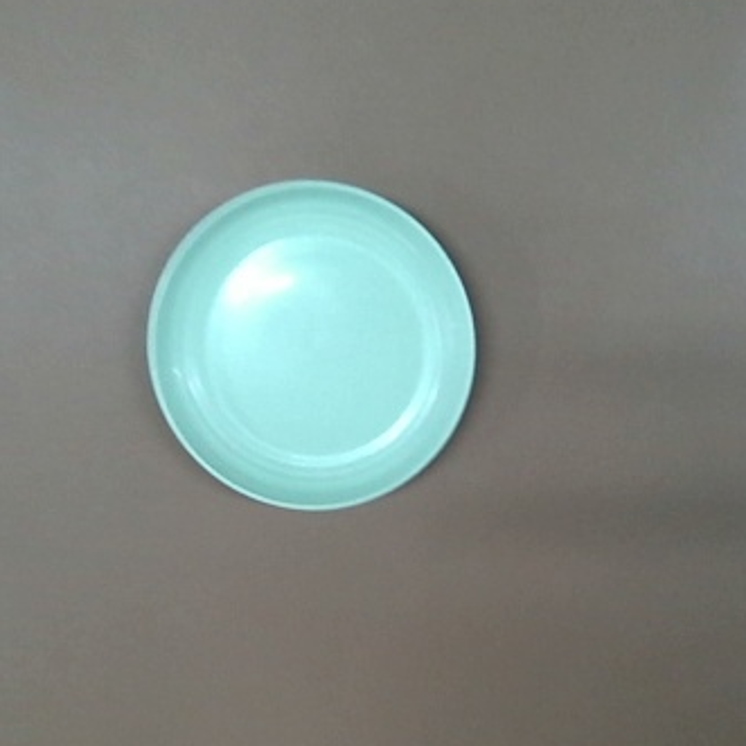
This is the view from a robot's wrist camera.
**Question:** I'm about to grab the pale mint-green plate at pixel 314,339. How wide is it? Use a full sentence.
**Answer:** The physical width of the pale mint-green plate at pixel 314,339 comes out to 199 millimetres.

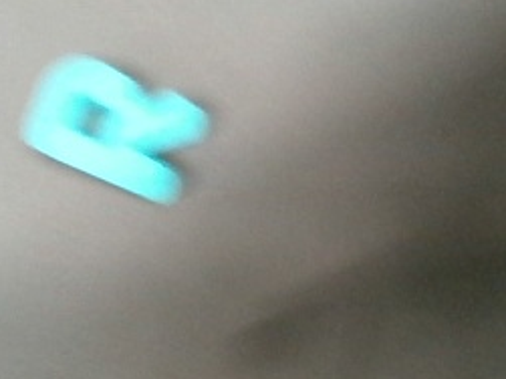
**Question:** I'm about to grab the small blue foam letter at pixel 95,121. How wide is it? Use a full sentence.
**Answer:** The physical width of the small blue foam letter at pixel 95,121 comes out to 24 millimetres.

